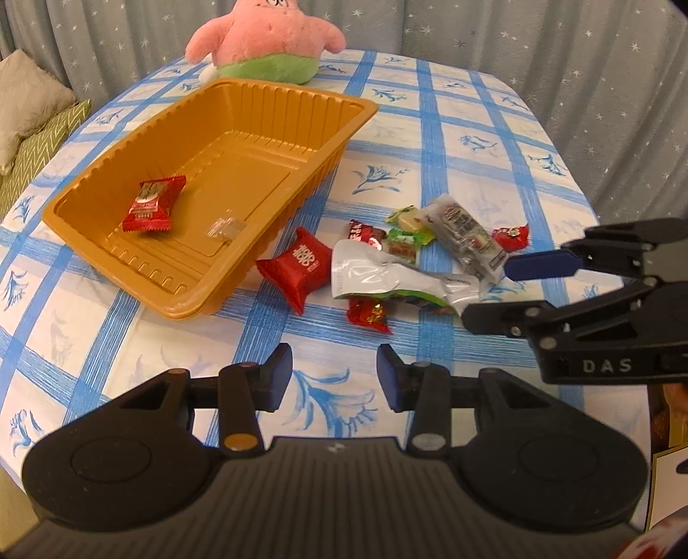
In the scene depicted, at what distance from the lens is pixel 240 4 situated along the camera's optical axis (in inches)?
12.99

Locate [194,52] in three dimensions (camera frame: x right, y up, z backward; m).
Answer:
(-0.197, 0.307, -0.338)

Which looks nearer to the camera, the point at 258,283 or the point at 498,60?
the point at 258,283

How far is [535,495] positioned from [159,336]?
234mm

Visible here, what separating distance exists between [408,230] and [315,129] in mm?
159

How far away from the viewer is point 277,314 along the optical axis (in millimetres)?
221

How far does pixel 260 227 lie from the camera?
0.18 m

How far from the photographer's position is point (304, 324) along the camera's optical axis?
0.714 ft

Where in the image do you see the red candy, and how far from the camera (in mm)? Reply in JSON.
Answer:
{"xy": [153, 205], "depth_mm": 244}

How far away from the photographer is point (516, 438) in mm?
53

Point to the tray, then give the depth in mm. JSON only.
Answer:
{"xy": [275, 92], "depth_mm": 314}

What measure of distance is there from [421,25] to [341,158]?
22.59 inches

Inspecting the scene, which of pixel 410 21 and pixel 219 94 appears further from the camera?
pixel 410 21

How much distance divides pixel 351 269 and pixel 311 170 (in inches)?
2.95

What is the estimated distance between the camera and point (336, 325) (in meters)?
0.22

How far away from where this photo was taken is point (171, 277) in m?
0.23

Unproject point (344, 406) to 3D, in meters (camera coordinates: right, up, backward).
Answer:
(0.005, -0.082, -0.185)

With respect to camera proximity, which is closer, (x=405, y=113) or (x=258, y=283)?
(x=258, y=283)

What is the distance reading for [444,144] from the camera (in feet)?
1.18

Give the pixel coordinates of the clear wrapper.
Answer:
(224, 227)
